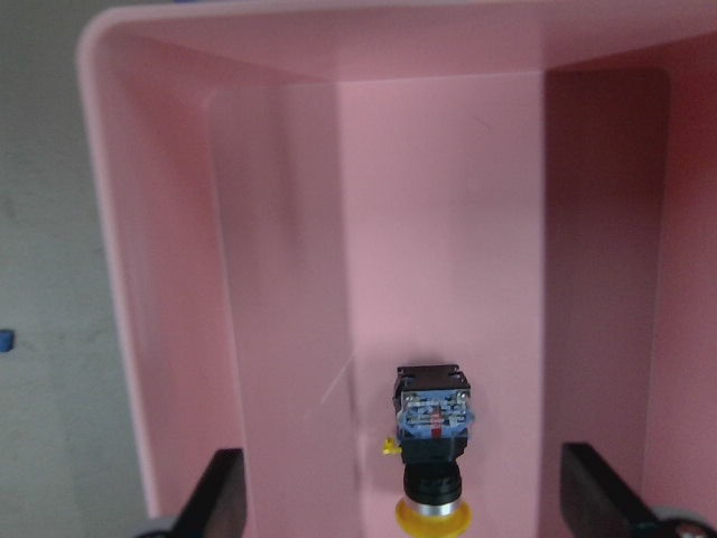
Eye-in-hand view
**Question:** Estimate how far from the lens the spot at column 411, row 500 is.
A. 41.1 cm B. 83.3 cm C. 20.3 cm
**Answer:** C

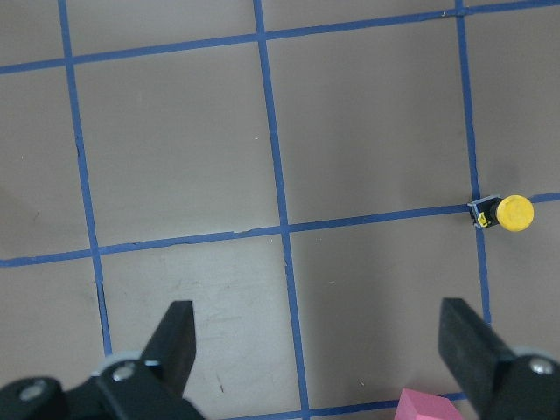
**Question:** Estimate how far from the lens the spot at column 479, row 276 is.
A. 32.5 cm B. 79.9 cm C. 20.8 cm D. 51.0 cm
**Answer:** D

